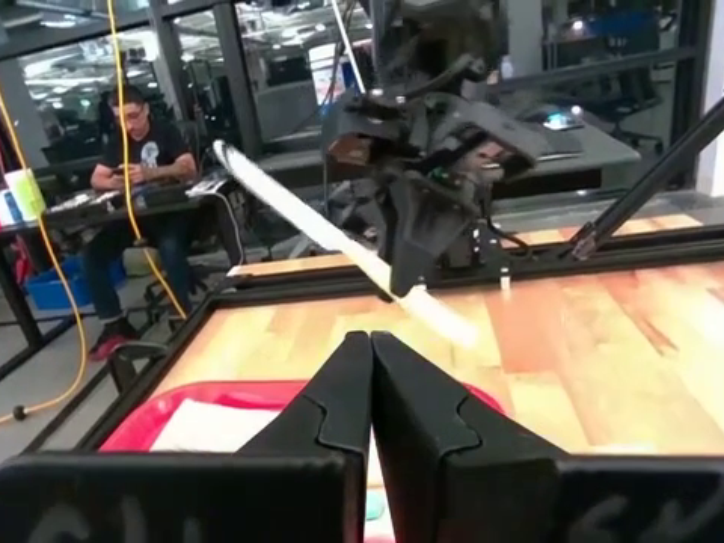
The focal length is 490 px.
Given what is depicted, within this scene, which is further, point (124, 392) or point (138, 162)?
point (138, 162)

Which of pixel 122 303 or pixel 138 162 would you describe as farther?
pixel 122 303

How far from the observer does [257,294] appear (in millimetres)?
705

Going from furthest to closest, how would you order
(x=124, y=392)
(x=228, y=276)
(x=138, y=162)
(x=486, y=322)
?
1. (x=138, y=162)
2. (x=228, y=276)
3. (x=486, y=322)
4. (x=124, y=392)

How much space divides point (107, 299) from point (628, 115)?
3.461 meters

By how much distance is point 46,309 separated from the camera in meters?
2.732

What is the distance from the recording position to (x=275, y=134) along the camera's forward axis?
109.2 centimetres

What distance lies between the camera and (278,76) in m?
3.058

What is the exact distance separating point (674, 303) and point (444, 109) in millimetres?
367

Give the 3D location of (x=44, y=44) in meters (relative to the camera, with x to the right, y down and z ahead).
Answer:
(-2.145, -1.536, 3.114)

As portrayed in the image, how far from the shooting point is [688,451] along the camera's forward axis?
1.190ft

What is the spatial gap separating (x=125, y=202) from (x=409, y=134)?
1801mm

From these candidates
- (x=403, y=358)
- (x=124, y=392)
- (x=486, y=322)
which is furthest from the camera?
(x=486, y=322)

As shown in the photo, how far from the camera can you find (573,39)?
327.5 centimetres

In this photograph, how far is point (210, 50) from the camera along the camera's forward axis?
3.138 metres

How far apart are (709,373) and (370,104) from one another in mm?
365

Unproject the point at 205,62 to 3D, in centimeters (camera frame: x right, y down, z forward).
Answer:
(-103.8, -138.5, 315.8)

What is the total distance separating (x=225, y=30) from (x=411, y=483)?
1089 mm

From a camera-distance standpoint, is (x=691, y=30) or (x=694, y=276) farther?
(x=691, y=30)

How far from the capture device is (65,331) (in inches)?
104.19

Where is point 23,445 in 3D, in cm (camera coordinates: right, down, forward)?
(-129.5, 66.7, 174.4)

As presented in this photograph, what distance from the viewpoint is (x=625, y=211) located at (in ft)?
1.991

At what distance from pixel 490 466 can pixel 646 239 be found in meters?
0.709
